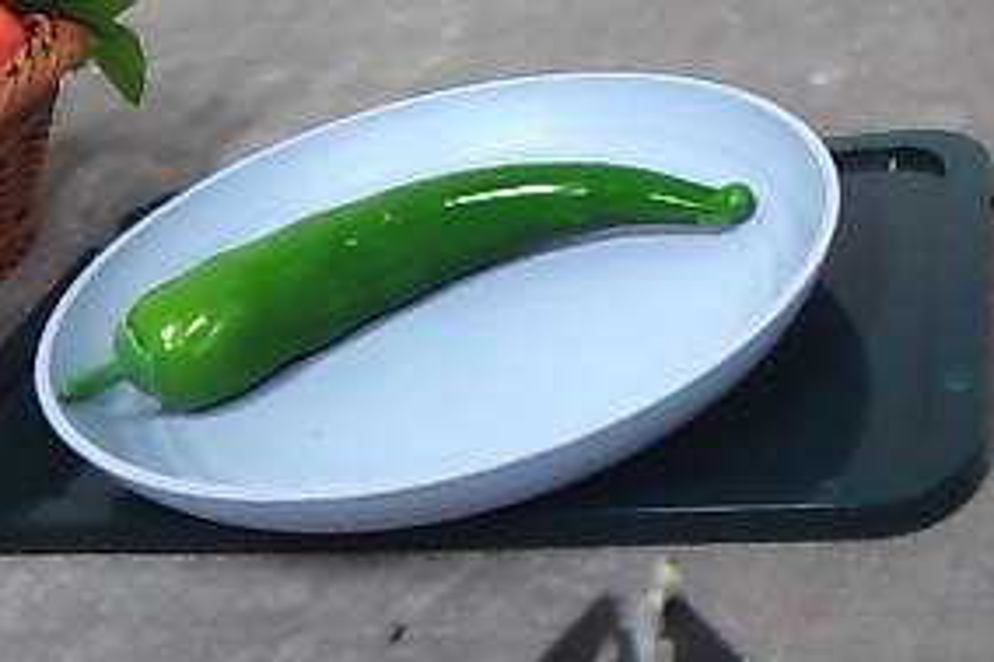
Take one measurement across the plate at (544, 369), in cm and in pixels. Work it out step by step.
Physical size ≈ 18.9 cm
Edges: (61, 433), (834, 175)
Size in pixels = √((834 - 61)² + (433 - 175)²) = 815 px
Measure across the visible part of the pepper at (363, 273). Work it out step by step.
Physical size ≈ 15.6 cm
Edges: (75, 374), (660, 171)
Size in pixels = √((660 - 75)² + (374 - 171)²) = 619 px
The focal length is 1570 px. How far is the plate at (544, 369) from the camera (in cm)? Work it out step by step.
Distance from the camera = focal length × physical size / size in pixels = 1570 × 18.9 / 815 = 36.4 cm
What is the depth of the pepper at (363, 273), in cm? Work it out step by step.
Distance from the camera = focal length × physical size / size in pixels = 1570 × 15.6 / 619 = 39.6 cm
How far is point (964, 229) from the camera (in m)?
0.40
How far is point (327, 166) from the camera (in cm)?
46.3
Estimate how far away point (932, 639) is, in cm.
29.3
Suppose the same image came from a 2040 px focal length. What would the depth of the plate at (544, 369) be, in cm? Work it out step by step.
Distance from the camera = focal length × physical size / size in pixels = 2040 × 18.9 / 815 = 47.3 cm
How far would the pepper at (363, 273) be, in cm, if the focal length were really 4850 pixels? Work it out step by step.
Distance from the camera = focal length × physical size / size in pixels = 4850 × 15.6 / 619 = 122.2 cm
